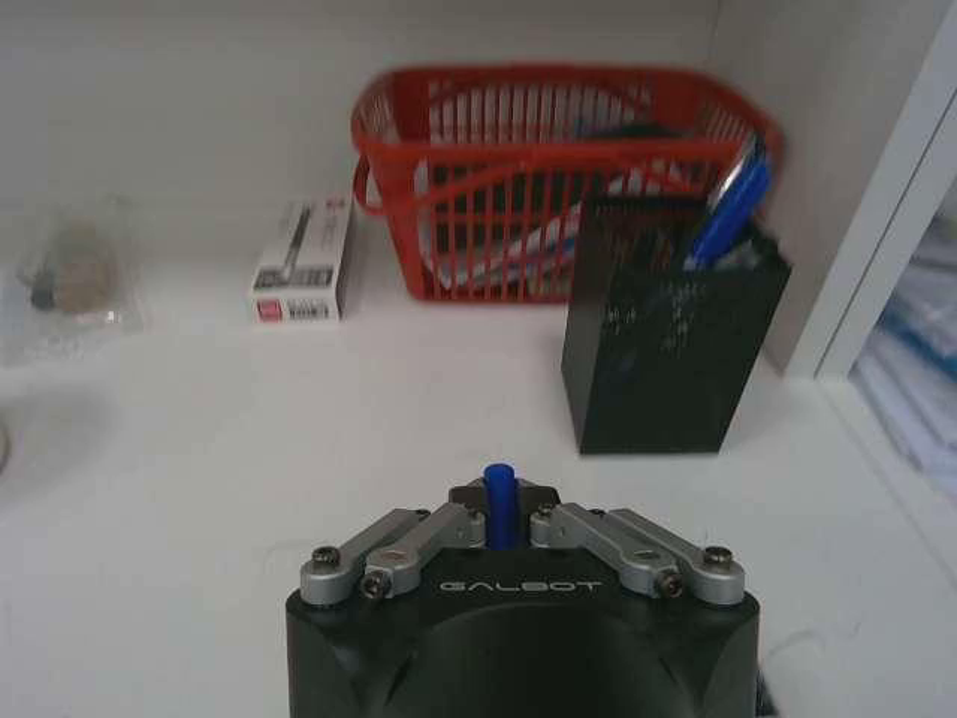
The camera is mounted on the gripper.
Measure the width of the black rectangular pen cup from the image.
Maybe 0.093 metres.

What's the distance to the black rectangular pen cup from the camera position?
The black rectangular pen cup sits about 0.252 metres away.

